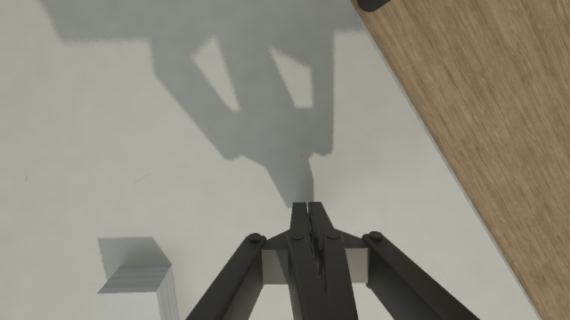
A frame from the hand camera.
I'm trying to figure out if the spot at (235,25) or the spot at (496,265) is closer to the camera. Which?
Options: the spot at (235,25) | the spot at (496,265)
the spot at (235,25)
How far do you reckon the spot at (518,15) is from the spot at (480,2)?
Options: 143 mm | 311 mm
143 mm
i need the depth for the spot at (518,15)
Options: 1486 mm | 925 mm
925 mm
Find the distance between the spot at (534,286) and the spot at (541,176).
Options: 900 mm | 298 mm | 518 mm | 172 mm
518 mm
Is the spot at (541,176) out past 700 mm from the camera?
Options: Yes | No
Yes
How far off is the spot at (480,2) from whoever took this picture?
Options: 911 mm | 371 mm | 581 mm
911 mm
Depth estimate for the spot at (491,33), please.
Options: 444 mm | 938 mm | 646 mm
938 mm
